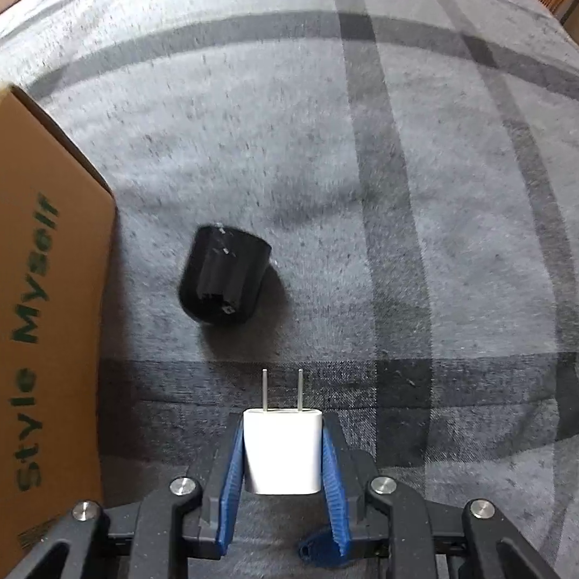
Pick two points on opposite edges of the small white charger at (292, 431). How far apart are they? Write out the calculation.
Physical size ≈ 2.6 cm
Edge pixels: (243, 431), (321, 431)
Size in the image = 321 − 243 = 78 px
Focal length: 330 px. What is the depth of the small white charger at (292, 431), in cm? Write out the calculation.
Depth = focal length × physical size / size in the image = 330 × 2.6 / 78 = 11.0 cm
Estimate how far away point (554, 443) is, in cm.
13.9
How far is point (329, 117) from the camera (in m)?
0.172
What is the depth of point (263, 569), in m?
0.147
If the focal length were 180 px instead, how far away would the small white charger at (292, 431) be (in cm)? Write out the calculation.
Depth = focal length × physical size / size in the image = 180 × 2.6 / 78 = 6.0 cm
